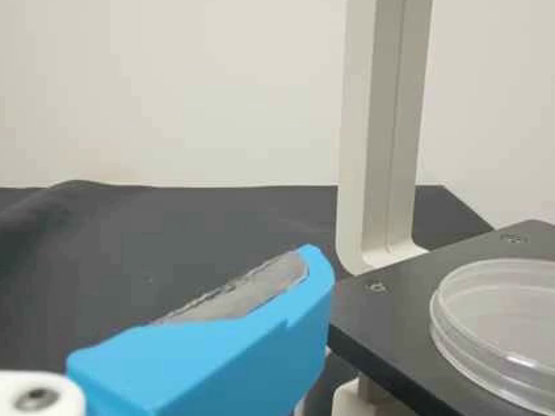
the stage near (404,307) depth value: 247 mm
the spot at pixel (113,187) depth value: 935 mm
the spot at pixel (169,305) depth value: 591 mm
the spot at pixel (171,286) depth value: 626 mm
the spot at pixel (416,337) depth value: 226 mm
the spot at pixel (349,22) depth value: 296 mm
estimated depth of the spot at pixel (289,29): 896 mm
